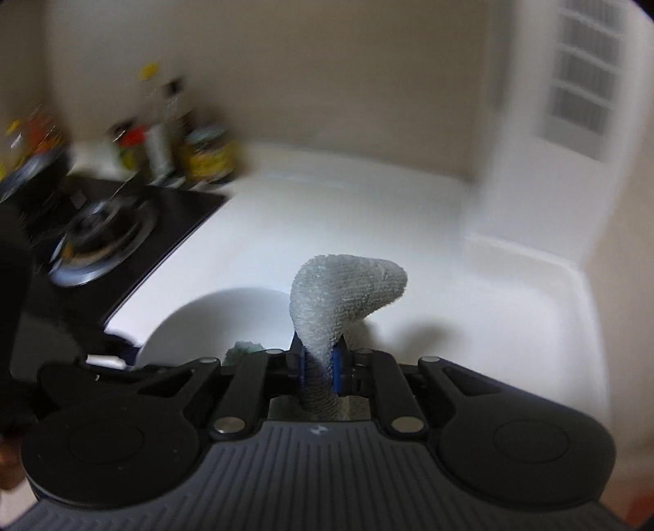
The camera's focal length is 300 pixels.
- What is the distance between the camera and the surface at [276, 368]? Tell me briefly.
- Roughly 9.4 cm.
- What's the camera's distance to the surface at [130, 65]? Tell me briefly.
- The depth is 51.3 cm.
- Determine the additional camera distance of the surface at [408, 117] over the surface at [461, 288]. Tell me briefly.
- Roughly 10.1 cm.
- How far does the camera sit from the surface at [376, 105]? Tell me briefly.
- 41.3 cm from the camera.
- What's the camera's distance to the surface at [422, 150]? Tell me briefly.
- Around 42.9 cm.
